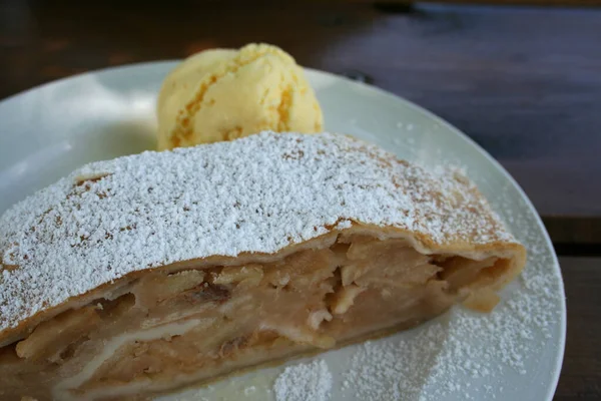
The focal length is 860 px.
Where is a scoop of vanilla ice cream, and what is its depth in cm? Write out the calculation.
Location: (235, 96)
Edge pixels: (157, 106), (312, 88)
Apparent size = sqrt((312 - 157)**2 + (106 - 88)**2) = 156 px
True size ~ 5.0 cm
Depth = focal length * true size / apparent size = 860 * 5.0 / 156 = 27.6 cm
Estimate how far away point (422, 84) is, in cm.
35.2
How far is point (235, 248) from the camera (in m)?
0.223
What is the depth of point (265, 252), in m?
0.224
